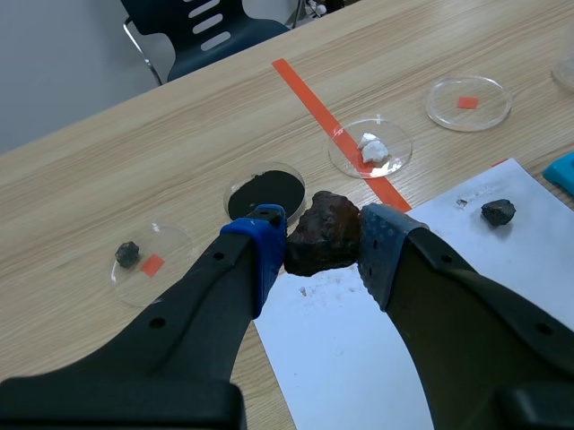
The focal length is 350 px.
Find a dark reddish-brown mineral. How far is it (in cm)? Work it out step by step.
Position in the image: (322, 243)
Opposite edges: (319, 271), (331, 193)
Apparent span = sqrt((331 - 319)**2 + (271 - 193)**2) = 79 px
True span ~ 3.5 cm
Distance from the camera = focal length * true span / apparent span = 350 * 3.5 / 79 = 15.5 cm
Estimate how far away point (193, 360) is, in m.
0.08
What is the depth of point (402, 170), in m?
0.38
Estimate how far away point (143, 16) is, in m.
0.96
